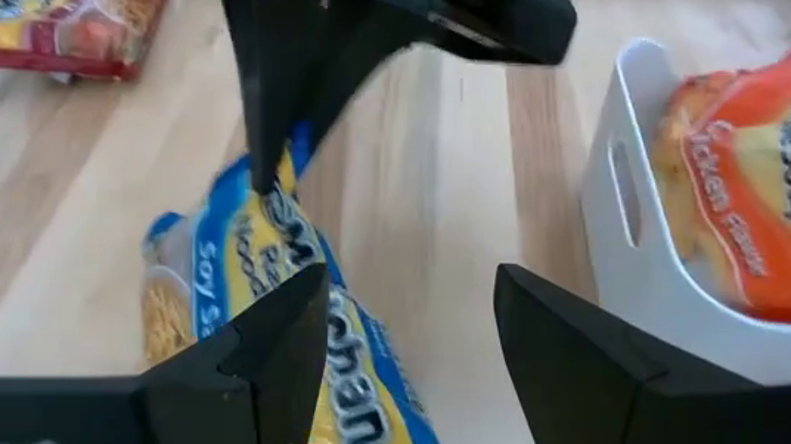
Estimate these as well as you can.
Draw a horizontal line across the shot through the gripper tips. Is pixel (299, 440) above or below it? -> In the shot, pixel (299, 440) is below the gripper tips.
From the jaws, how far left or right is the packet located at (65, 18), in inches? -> Maybe 8.4 inches to the left.
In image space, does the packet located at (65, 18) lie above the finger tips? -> Yes.
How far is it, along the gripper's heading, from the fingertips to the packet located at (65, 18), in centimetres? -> The packet located at (65, 18) is 24.5 centimetres ahead.
